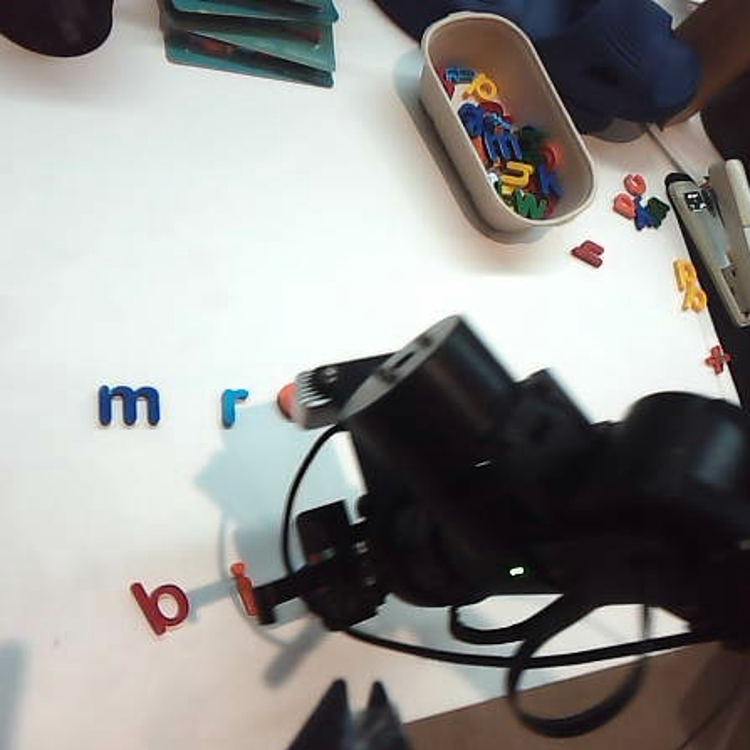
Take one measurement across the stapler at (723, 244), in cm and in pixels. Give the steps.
Actual size ≈ 14.5 cm
Opposite edges: (707, 186), (746, 323)
Size in the image = √((746 - 707)² + (323 - 186)²) = 142 px
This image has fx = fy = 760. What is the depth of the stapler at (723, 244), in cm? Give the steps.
Depth = focal length · actual size / size in the image = 760 · 14.5 / 142 = 77.6 cm
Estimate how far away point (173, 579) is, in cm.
43.8
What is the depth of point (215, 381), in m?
0.49
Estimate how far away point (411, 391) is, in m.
0.26
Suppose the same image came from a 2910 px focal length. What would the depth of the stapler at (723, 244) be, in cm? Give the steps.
Depth = focal length · actual size / size in the image = 2910 · 14.5 / 142 = 297.1 cm
